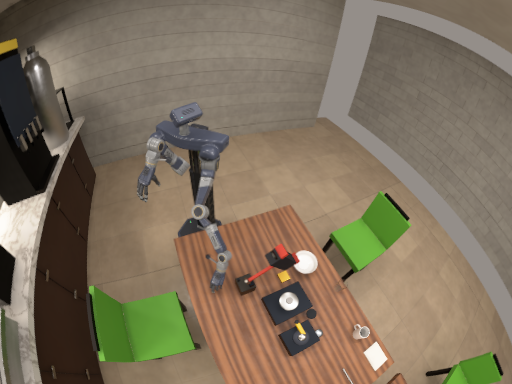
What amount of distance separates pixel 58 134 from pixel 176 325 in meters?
2.40

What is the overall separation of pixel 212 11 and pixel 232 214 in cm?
292.8

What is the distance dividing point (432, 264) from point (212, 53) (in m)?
4.73

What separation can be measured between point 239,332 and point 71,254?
1.93m

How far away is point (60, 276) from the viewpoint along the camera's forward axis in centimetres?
118.0

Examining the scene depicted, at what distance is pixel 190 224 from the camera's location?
214.2cm

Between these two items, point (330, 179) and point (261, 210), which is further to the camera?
point (330, 179)

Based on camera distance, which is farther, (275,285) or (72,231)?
(72,231)

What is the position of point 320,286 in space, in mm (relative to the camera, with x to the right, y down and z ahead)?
(449, 659, 1292)

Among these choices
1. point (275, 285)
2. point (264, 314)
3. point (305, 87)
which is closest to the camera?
point (264, 314)

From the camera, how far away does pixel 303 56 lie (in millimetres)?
3229

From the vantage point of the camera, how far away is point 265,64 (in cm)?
310.3

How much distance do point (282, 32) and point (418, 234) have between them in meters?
4.09

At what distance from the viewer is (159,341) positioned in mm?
1097

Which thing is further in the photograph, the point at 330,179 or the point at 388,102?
the point at 388,102

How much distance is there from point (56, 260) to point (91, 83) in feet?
7.93

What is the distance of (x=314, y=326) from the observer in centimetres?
108.9

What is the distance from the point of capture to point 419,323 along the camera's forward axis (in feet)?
5.41

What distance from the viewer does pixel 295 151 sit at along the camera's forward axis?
380.0 centimetres

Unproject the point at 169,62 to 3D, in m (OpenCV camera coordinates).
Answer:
(-1.268, -1.899, 2.439)

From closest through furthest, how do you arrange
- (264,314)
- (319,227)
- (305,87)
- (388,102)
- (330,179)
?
(264,314)
(319,227)
(330,179)
(305,87)
(388,102)

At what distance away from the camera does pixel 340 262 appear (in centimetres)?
227.0

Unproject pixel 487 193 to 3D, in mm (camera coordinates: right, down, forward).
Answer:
(4826, 31, 2344)
